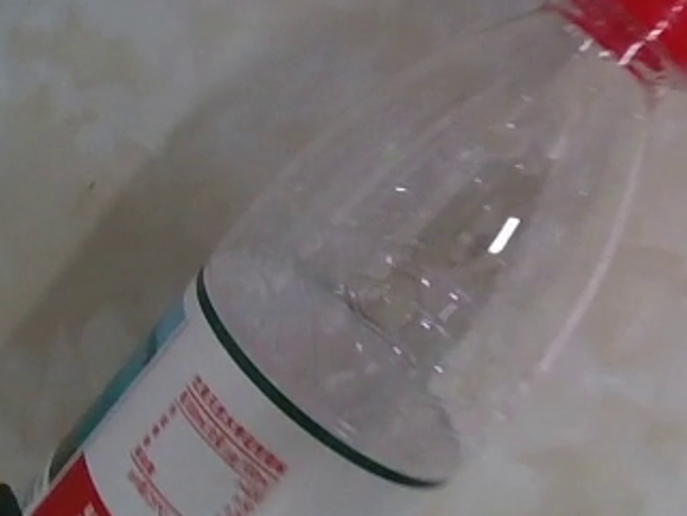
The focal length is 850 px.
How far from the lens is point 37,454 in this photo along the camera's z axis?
0.22 m

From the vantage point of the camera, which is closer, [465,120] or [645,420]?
[465,120]

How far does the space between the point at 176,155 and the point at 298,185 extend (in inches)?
2.48

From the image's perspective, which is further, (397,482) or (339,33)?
(339,33)

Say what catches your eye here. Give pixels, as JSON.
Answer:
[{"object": "clear plastic bottle", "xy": [405, 300]}]

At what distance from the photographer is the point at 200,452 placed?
0.14 meters

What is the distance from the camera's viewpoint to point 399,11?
190 mm

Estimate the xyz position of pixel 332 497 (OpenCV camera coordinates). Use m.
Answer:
(-0.001, 0.038, 0.138)

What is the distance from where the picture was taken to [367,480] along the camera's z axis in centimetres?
13.8

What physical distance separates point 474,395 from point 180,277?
0.10m

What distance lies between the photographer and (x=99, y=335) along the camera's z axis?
8.54 inches

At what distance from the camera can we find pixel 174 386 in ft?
0.47

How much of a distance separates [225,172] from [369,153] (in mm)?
61

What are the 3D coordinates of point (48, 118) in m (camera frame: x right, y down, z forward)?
(-0.073, -0.035, 0.217)

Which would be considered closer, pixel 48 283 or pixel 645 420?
pixel 645 420

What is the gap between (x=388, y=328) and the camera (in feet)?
0.47

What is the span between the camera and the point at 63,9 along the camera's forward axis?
0.701 ft

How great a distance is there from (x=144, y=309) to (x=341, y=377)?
90mm
